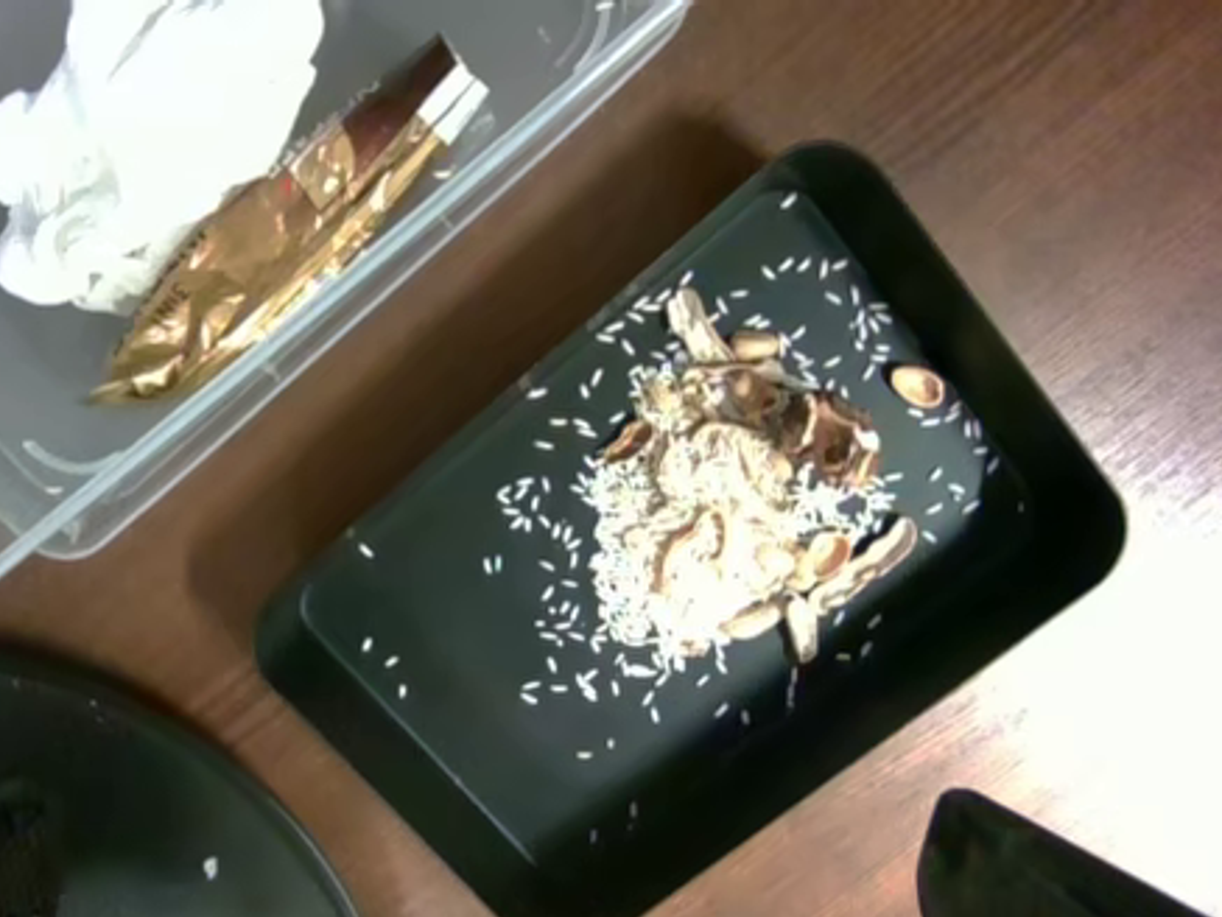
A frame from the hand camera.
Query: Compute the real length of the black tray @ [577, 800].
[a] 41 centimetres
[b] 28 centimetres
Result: b
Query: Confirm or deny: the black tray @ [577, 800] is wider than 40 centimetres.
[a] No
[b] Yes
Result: a
